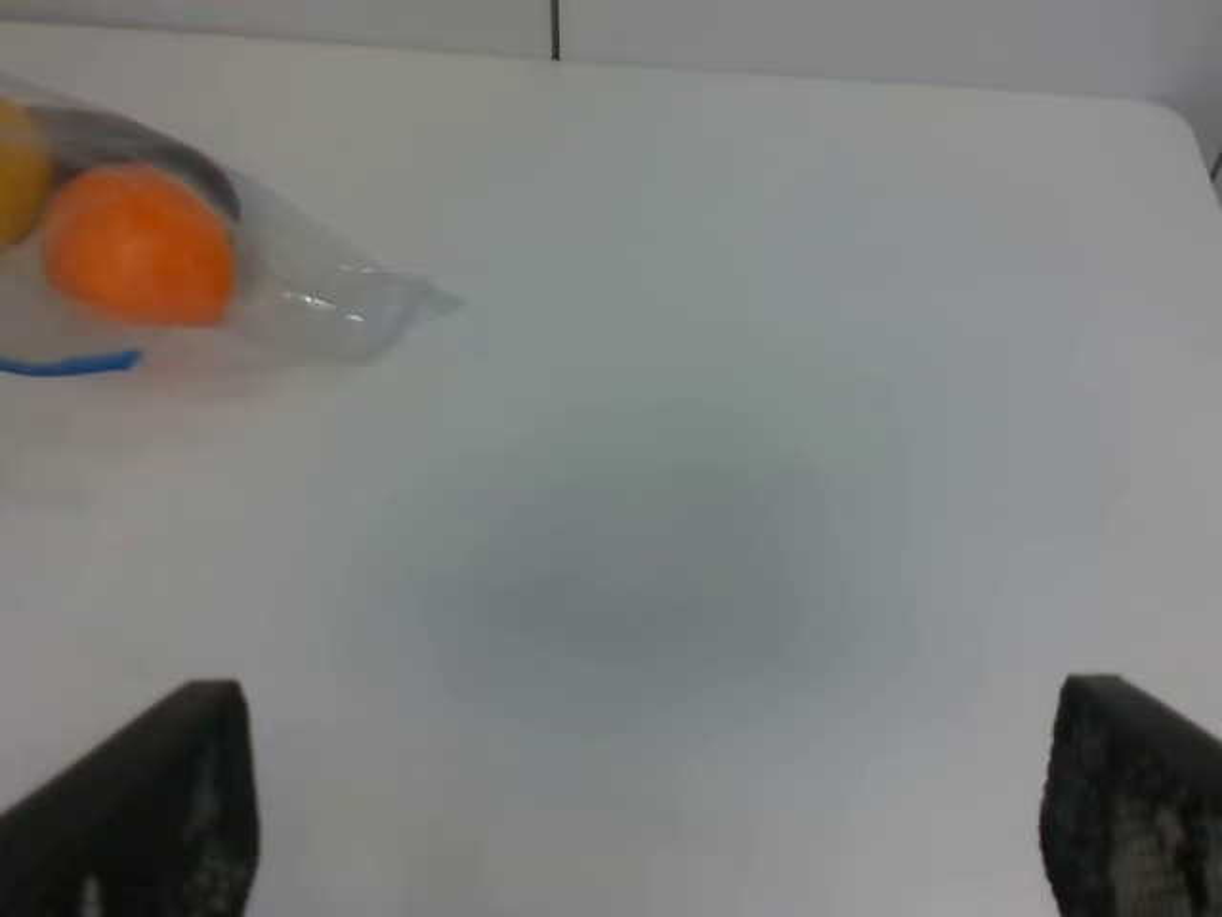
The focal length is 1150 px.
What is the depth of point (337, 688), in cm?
42.2
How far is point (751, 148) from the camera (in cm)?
64.5
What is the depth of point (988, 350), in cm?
54.2
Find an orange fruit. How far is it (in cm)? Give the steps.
Position in the image: (138, 249)
Opposite edges: (138, 165), (138, 323)
Span in pixels = 323 − 165 = 158 px
Physical span ≈ 6.7 cm
Depth = focal length × physical span / span in pixels = 1150 × 6.7 / 158 = 48.8 cm
